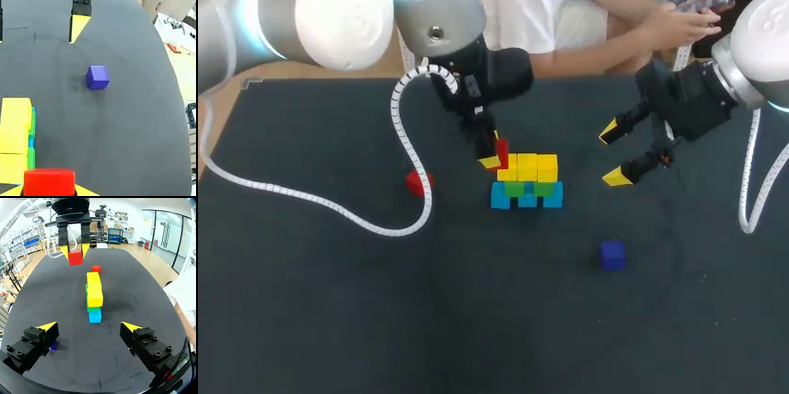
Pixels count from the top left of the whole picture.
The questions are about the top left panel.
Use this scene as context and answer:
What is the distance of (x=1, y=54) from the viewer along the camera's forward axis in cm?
27.0

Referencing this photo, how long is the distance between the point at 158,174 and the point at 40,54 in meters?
0.318

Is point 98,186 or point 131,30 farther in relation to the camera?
point 131,30

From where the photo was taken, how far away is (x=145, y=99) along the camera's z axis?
1.055ft

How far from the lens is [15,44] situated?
0.287 meters

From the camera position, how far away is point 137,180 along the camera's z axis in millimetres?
251

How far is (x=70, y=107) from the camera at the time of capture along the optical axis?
265 mm

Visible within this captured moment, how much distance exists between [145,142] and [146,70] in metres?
0.162

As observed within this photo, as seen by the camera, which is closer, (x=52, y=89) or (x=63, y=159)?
(x=63, y=159)

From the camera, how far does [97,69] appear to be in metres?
0.275

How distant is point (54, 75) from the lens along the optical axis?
281 mm

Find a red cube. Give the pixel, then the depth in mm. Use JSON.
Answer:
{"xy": [48, 192], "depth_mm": 82}

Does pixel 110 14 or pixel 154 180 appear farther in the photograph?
pixel 110 14

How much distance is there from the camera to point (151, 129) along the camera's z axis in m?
0.298

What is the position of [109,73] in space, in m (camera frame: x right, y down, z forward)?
(0.023, -0.047, 0.318)

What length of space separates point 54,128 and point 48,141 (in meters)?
0.023

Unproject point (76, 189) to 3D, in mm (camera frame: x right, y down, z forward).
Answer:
(-11, 57, 90)

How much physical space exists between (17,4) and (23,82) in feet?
0.857
